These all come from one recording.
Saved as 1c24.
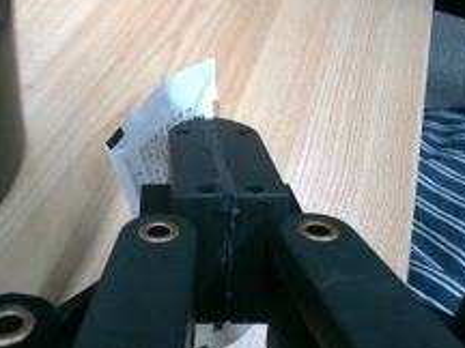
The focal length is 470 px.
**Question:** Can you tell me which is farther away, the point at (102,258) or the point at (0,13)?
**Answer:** point at (102,258)

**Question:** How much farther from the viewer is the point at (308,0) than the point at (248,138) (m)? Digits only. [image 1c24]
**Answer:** 0.133

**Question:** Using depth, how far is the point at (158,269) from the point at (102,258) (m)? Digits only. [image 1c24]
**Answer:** 0.087

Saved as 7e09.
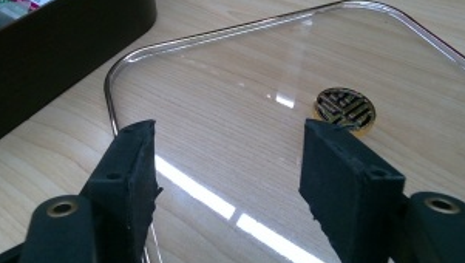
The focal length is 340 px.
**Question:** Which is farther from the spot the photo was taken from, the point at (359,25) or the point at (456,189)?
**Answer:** point at (359,25)

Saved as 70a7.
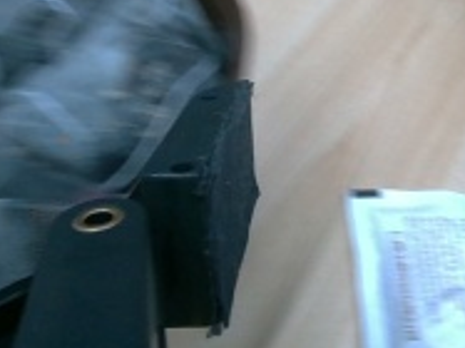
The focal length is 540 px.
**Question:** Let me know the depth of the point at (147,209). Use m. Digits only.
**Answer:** 0.080

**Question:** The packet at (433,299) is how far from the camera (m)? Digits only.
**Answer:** 0.167

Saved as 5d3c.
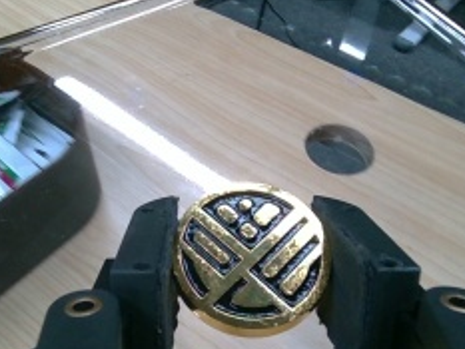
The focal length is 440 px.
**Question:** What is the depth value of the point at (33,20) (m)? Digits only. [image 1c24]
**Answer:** 0.190

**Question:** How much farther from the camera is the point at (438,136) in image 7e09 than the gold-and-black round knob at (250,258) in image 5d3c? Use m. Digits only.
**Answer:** 0.130

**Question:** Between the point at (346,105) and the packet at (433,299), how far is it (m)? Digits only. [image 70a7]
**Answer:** 0.081

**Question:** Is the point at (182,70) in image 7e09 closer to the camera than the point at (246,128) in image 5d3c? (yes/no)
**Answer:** yes

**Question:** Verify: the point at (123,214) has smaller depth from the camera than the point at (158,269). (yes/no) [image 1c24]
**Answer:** no

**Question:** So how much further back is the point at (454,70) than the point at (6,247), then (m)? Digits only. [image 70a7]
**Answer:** 0.100

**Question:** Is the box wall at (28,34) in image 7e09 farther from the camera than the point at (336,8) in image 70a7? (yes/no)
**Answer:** no

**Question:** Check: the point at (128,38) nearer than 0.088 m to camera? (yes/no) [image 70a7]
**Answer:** no

